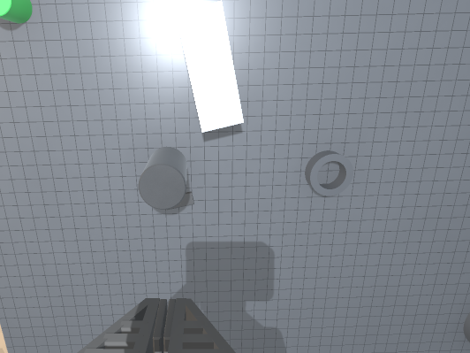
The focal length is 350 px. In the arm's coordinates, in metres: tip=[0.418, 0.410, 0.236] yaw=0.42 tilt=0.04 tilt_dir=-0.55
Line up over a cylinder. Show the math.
Cylinder: pixel (163, 179)
Going straight down, the gripper lands at: (184, 147)
Error right in the picture ≈ -0.018 m
Error up in the picture ≈ -0.013 m
Picture right, in the arm's axes = (cos(yaw), sin(yaw)) = (cos(0.42), sin(0.42)) = (0.913, 0.408)
Picture up, in the arm's axes = (-sin(yaw), cos(yaw)) = (-0.408, 0.913)
Move = error right × picture right + error up × picture up = -0.018 × (0.913, 0.408) + (-0.013) × (-0.408, 0.913) = (-0.011, -0.019) m
New position = tip + move = (0.418, 0.410) + (-0.011, -0.019) = (0.407, 0.391) m
Length of the move = √((-0.011)² + (-0.019)²) = 0.022 m
Lined up before the move (within 0.02 m)? 0.022 ≥ 0.02, so no
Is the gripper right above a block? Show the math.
Block: pixel (210, 65)
Going straight down, the gripper lands at: (184, 147)
Error right in the picture ≈ 0.026 m
Error up in the picture ≈ 0.082 m
Picture right, in the arm's axes = (cos(yaw), sin(yaw)) = (cos(0.42), sin(0.42)) = (0.913, 0.408)
Picture up, in the arm's axes = (-sin(yaw), cos(yaw)) = (-0.408, 0.913)
Move = error right × picture right + error up × picture up = 0.026 × (0.913, 0.408) + 0.082 × (-0.408, 0.913) = (-0.010, 0.085) m
New position = tip + move = (0.418, 0.410) + (-0.010, 0.085) = (0.408, 0.495) m
Length of the move = √((-0.010)² + 0.085²) = 0.086 m
Lined up (within 0.02 m)? 0.086 ≥ 0.02, so no
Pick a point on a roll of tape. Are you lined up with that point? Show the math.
Roll of tape: pixel (340, 179)
Going straight down, the gripper lands at: (184, 147)
Error right in the picture ≈ 0.176 m
Error up in the picture ≈ -0.035 m
Picture right, in the arm's axes = (cos(yaw), sin(yaw)) = (cos(0.42), sin(0.42)) = (0.913, 0.408)
Picture up, in the arm's axes = (-sin(yaw), cos(yaw)) = (-0.408, 0.913)
Move = error right × picture right + error up × picture up = 0.176 × (0.913, 0.408) + (-0.035) × (-0.408, 0.913) = (0.175, 0.040) m
New position = tip + move = (0.418, 0.410) + (0.175, 0.040) = (0.593, 0.450) m
Length of the move = √(0.175² + 0.040²) = 0.180 m
Lined up (within 0.02 m)? 0.180 ≥ 0.02, so no
